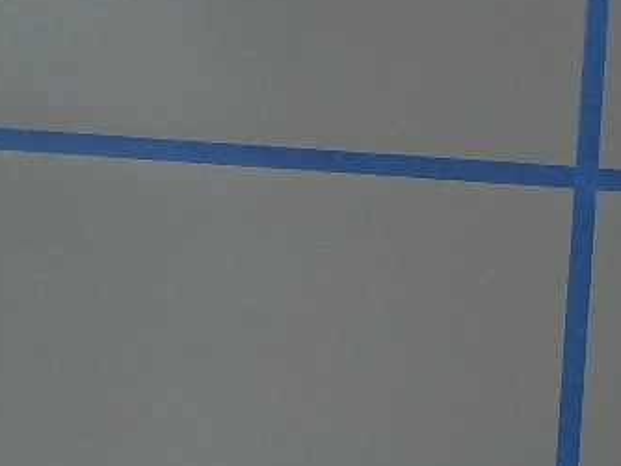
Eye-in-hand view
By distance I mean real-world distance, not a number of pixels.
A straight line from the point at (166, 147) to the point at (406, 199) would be 0.113 m long.
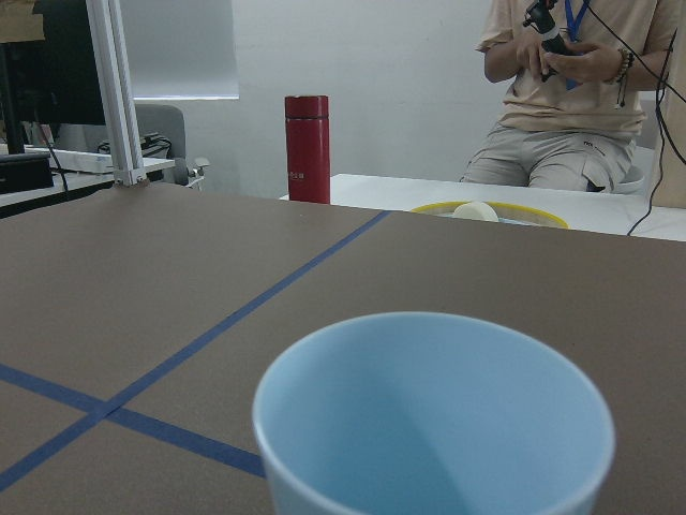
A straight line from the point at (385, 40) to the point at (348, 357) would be 2.455 m long.
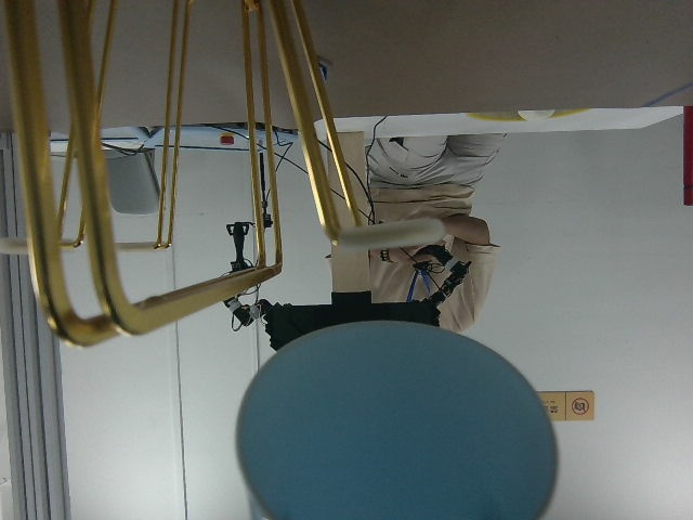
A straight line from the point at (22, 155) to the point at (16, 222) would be 0.635 m long.
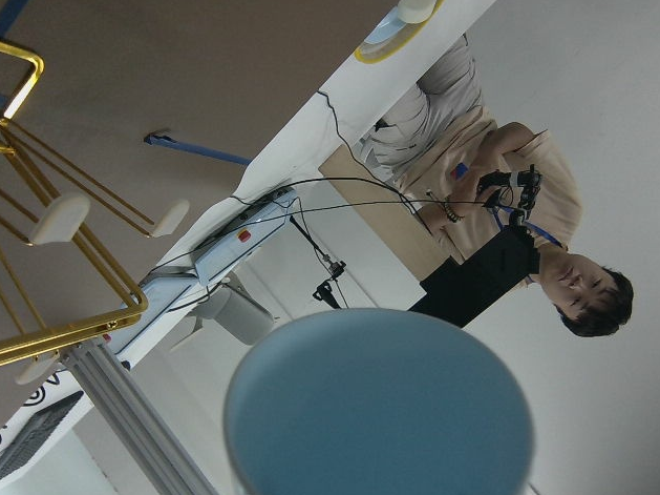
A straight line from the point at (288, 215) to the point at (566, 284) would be 0.801 m long.
